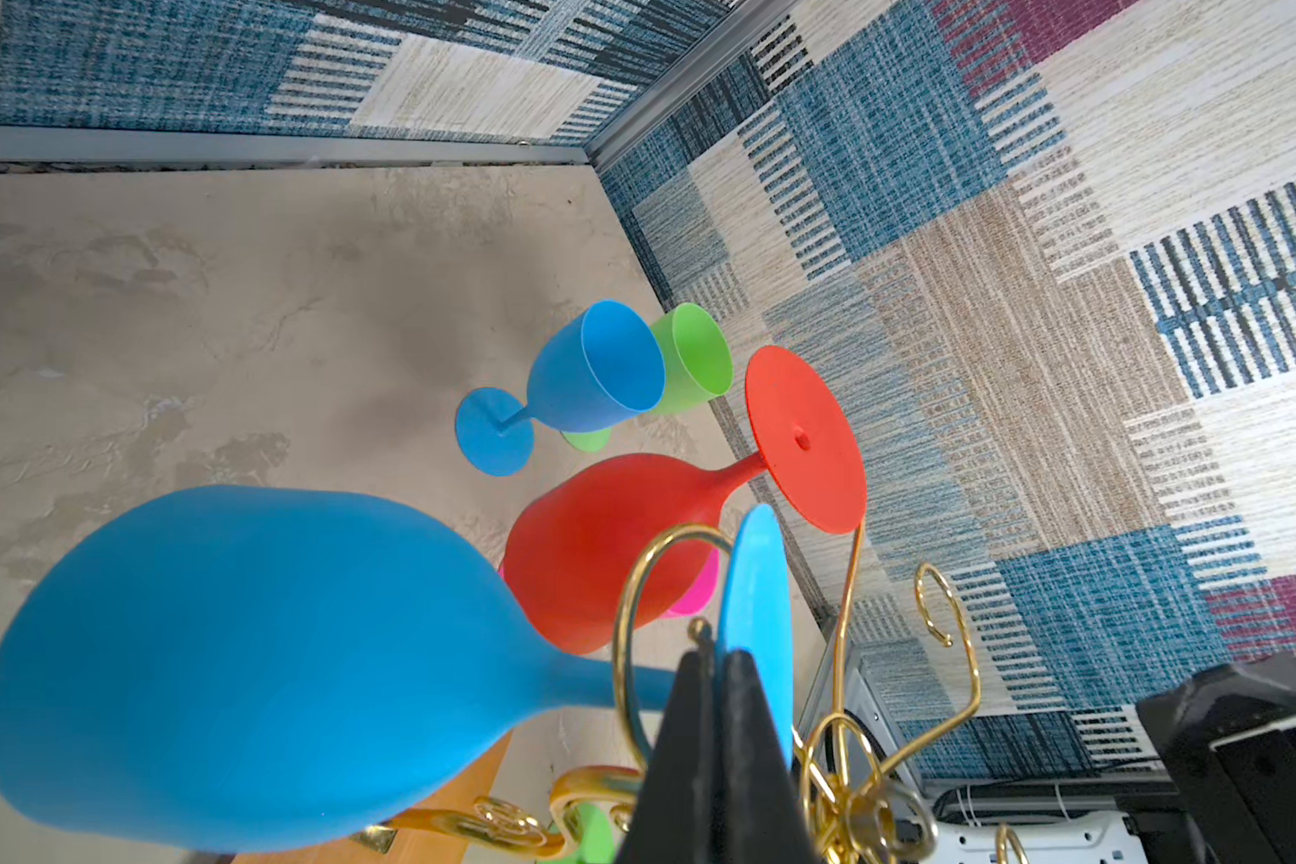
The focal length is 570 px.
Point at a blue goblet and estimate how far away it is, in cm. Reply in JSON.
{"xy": [580, 372], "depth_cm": 39.2}
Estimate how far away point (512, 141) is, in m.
0.687
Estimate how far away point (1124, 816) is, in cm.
50.4
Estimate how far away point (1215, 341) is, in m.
0.568
